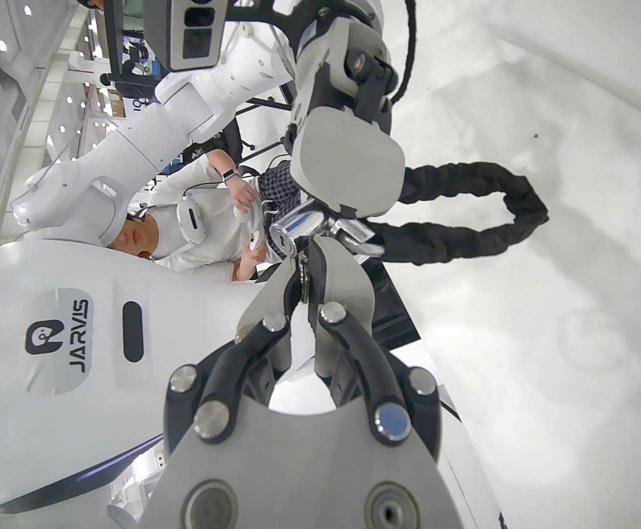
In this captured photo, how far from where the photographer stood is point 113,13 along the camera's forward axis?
61.7cm

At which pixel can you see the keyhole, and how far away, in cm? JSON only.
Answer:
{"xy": [283, 243], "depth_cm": 12.6}

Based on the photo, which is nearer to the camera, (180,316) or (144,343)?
(144,343)

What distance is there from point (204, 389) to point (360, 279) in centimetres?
6.6

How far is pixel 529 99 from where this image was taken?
9.86 inches

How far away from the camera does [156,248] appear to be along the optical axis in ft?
2.594

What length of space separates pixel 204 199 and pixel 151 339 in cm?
73.0

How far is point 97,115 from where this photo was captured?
4.193 m

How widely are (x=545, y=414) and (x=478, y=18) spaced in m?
0.521

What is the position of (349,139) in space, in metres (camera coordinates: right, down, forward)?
(0.018, -0.057, 0.114)

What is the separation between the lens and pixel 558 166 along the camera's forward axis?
0.787 feet

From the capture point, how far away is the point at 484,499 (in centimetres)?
91.4

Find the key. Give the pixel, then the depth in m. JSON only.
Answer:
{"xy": [301, 269], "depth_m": 0.116}

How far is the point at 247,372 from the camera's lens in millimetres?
67

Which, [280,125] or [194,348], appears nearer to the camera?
[194,348]

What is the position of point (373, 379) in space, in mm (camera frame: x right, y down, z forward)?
(17, 34, 64)

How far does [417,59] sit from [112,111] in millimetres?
6069

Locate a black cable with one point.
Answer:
[460, 244]

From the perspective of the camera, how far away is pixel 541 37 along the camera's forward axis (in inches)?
8.41

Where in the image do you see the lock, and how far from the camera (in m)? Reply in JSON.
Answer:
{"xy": [295, 226], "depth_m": 0.121}
